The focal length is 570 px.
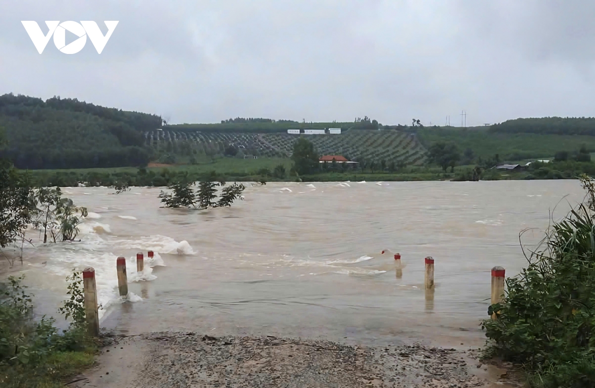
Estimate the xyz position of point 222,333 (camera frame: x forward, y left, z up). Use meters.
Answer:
(8.59, 1.13, -2.11)

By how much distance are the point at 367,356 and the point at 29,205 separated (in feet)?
32.5

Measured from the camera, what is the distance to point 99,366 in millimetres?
6488

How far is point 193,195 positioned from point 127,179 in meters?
32.5

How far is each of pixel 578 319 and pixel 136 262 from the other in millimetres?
12431

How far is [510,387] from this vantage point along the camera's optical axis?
5.71 m

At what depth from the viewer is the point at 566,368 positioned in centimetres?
480

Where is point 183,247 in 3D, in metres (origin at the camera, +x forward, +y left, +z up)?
(18.84, 3.78, -1.78)

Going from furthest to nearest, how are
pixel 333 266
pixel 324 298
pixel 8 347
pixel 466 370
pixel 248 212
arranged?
pixel 248 212 > pixel 333 266 > pixel 324 298 > pixel 466 370 > pixel 8 347

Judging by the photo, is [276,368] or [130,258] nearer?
[276,368]

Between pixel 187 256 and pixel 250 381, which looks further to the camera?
pixel 187 256

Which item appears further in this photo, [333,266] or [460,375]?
[333,266]

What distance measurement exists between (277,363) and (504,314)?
2.67m

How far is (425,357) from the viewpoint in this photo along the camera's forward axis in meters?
6.94

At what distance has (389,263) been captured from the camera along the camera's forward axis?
666 inches

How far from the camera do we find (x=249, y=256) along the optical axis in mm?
18750

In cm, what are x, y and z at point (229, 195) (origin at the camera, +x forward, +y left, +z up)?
(3481, 413, -8)

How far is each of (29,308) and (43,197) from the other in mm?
9256

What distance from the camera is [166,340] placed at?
779cm

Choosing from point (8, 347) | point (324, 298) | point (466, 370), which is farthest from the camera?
point (324, 298)

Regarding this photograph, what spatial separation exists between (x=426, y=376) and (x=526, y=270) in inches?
71.1

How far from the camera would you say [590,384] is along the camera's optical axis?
456 cm

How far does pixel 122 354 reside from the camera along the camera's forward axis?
7.07 metres
